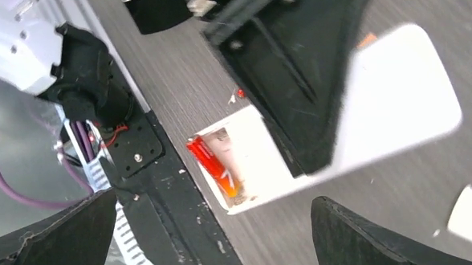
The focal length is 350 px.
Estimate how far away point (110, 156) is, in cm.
48.5
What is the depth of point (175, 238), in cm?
43.1
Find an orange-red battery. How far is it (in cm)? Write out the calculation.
Location: (229, 185)
Opposite edges: (189, 139), (238, 195)
Apparent size = sqrt((238 - 189)^2 + (195 - 139)^2) = 74 px
Physical size: about 4.3 cm
Distance from the camera = focal length * physical size / apparent size = 350 * 4.3 / 74 = 20.3 cm
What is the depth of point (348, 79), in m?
0.162
